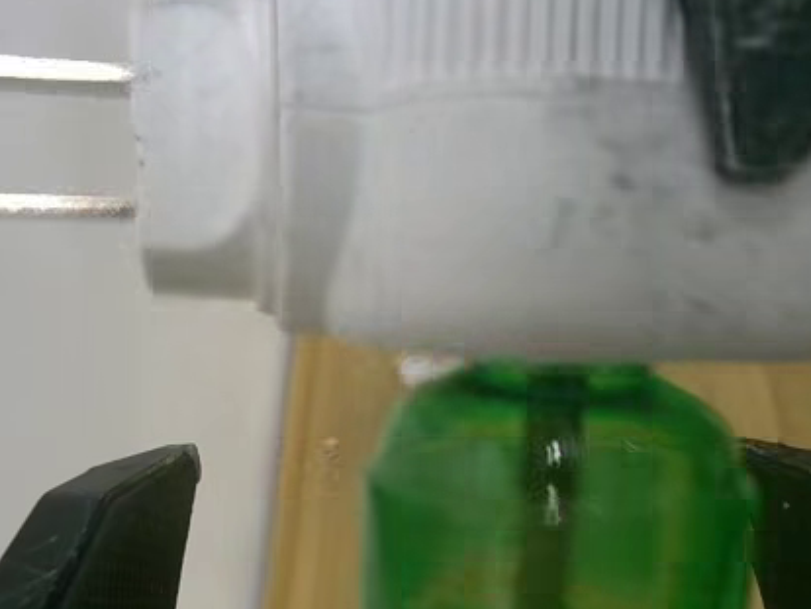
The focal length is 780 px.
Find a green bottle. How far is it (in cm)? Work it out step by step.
Position in the image: (555, 582)
Edges: (367, 559), (747, 565)
Apparent size = sqrt((747 - 367)^2 + (565 - 559)^2) = 380 px
Actual size: about 4.2 cm
Distance = focal length * actual size / apparent size = 780 * 4.2 / 380 = 8.6 cm
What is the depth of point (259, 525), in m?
0.299
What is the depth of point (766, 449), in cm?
9.4
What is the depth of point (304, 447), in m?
0.326
